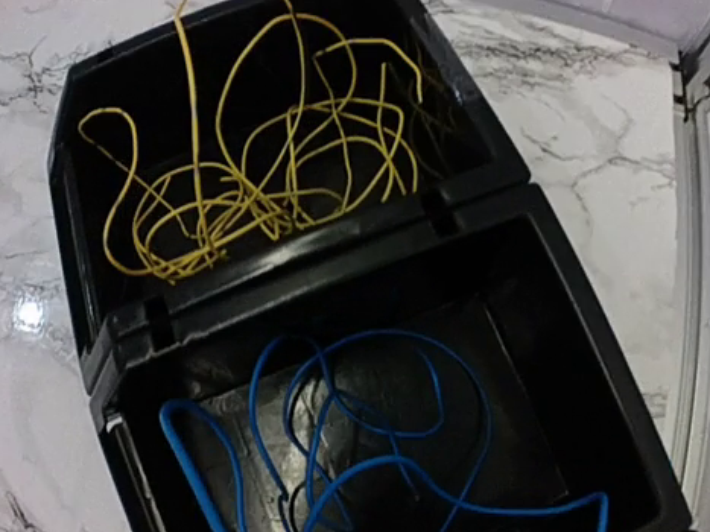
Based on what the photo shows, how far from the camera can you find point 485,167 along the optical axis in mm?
160

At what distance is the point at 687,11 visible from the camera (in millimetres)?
271

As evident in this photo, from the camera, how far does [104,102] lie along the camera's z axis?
0.20 metres

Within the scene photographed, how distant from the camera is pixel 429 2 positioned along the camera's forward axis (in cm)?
28.8

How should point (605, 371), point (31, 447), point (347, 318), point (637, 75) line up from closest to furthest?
point (605, 371) → point (347, 318) → point (31, 447) → point (637, 75)

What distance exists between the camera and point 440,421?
205 mm

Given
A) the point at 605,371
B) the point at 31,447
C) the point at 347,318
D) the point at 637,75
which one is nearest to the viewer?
the point at 605,371

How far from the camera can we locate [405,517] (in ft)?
0.63

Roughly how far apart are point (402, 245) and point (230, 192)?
0.12 m

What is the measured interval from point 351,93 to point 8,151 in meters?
0.21

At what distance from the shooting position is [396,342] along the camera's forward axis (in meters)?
0.22

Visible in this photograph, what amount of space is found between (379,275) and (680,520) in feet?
0.39

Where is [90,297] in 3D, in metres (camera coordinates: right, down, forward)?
(-0.104, 0.011, 0.188)

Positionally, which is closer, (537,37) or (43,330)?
(43,330)

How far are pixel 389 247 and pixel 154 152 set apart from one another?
15.0 cm

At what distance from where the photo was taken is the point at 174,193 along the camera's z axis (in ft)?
0.81

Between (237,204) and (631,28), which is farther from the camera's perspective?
(631,28)

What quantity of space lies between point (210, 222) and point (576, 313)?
16.5 cm

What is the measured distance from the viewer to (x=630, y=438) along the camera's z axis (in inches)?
5.19

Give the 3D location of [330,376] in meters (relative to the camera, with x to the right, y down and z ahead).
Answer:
(-0.010, 0.045, 0.212)

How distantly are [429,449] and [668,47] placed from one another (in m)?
0.31

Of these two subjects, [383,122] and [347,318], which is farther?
[383,122]

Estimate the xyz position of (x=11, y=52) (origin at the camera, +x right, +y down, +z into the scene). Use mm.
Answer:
(-245, -154, 299)
